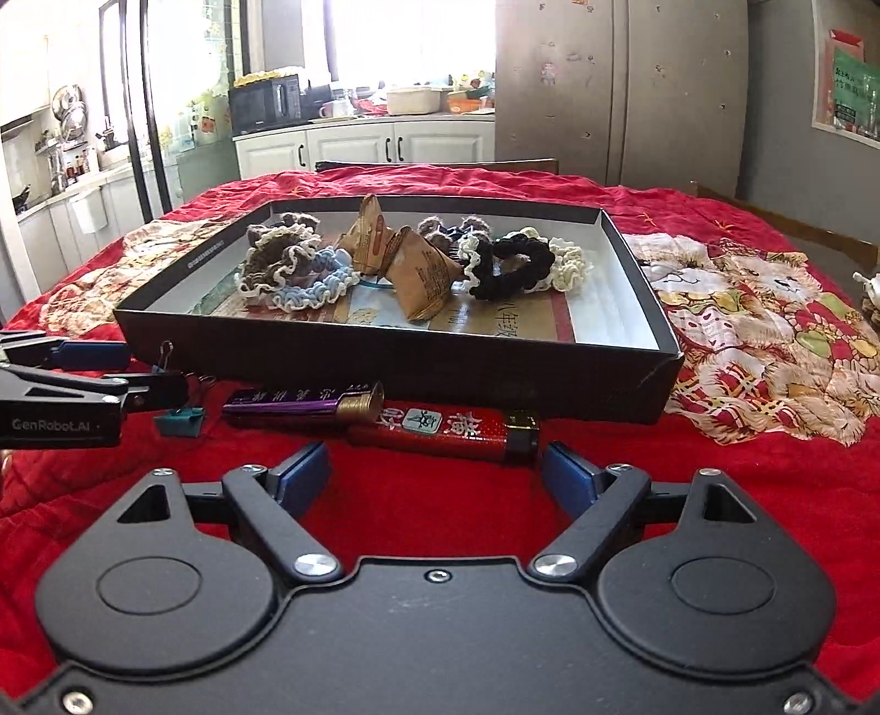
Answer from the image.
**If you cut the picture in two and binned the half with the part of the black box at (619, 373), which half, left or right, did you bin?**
right

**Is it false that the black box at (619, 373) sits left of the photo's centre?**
yes

